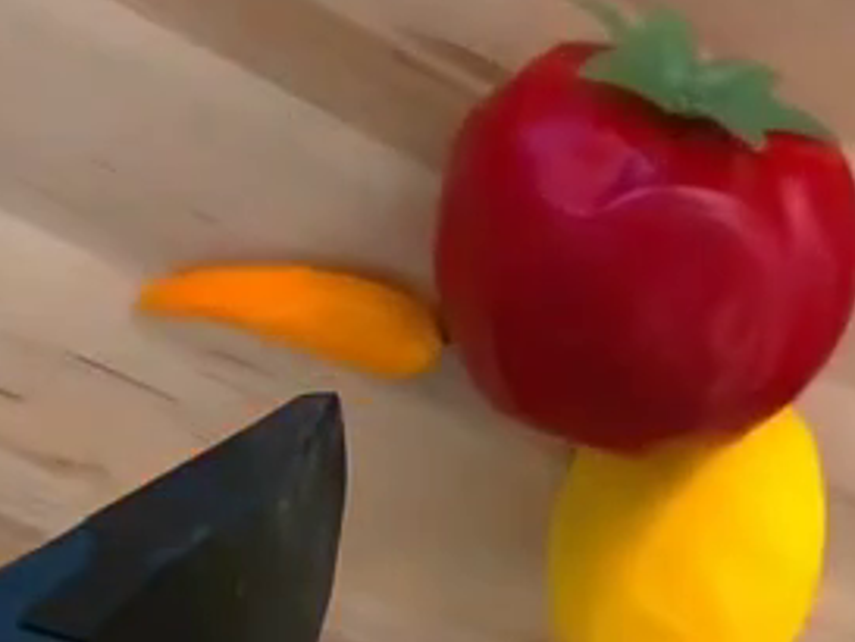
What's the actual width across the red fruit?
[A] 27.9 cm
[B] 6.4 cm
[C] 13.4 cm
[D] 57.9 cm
B

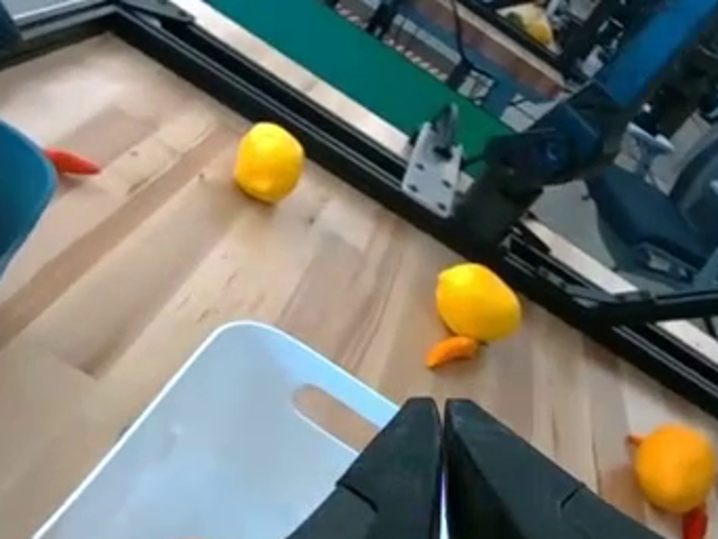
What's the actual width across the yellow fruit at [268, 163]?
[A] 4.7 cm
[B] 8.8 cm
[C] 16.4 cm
A

